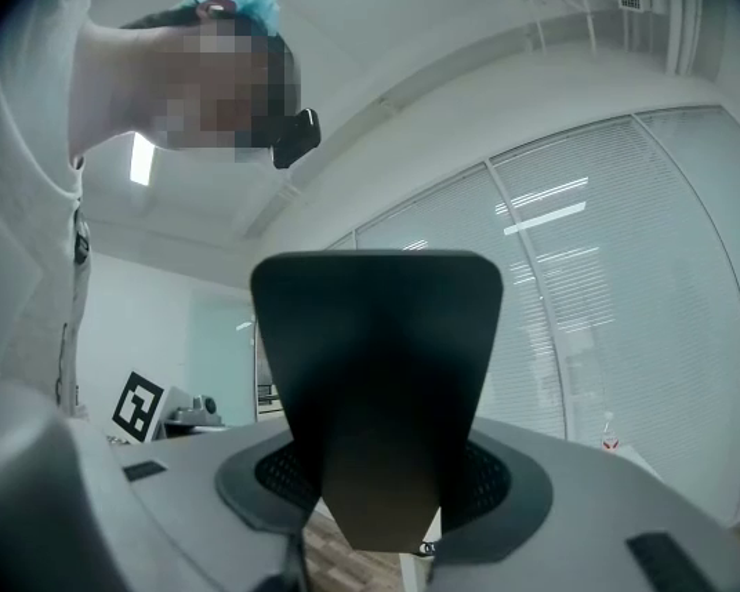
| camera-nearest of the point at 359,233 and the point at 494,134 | point at 494,134 |
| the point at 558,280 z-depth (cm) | 73 |
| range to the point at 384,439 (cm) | 6 |
